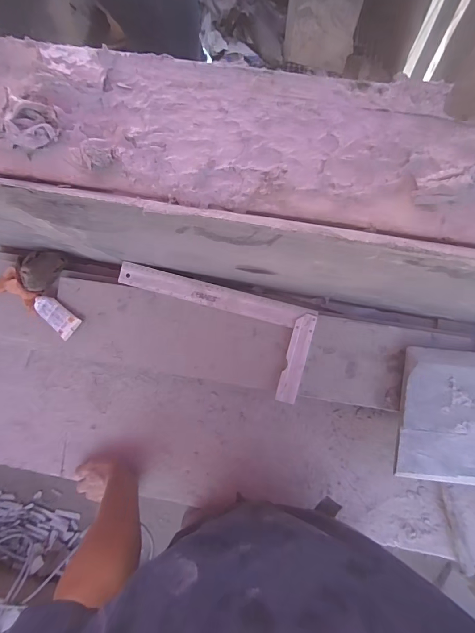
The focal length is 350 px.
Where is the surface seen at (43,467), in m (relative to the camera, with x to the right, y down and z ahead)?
(-0.401, 0.311, 0.721)

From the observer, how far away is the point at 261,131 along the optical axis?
31.4cm

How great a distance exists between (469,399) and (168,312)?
0.520 meters

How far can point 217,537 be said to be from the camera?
0.367 metres

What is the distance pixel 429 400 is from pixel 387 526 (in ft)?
0.950

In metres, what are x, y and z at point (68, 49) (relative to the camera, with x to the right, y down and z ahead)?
(-0.160, -0.253, 0.332)

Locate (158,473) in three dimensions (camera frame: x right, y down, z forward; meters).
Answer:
(-0.158, 0.314, 0.700)

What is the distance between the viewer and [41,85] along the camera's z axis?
12.93 inches

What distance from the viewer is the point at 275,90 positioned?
0.314 metres

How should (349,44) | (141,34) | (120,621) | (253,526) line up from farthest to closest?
(349,44)
(141,34)
(253,526)
(120,621)

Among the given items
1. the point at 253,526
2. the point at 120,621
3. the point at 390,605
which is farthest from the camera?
the point at 253,526

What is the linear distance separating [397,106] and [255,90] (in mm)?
126

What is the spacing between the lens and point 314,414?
68.3cm

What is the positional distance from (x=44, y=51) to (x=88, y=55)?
0.046 m

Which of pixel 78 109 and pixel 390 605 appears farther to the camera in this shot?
pixel 78 109

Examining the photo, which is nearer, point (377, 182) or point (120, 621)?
point (120, 621)

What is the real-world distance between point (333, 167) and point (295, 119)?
55 millimetres

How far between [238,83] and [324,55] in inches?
56.49

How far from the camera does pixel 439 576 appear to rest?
0.650m

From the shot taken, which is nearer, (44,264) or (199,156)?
(199,156)

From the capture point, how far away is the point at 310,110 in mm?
311

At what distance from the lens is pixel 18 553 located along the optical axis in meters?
1.480

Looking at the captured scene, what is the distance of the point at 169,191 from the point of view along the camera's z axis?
31.2cm
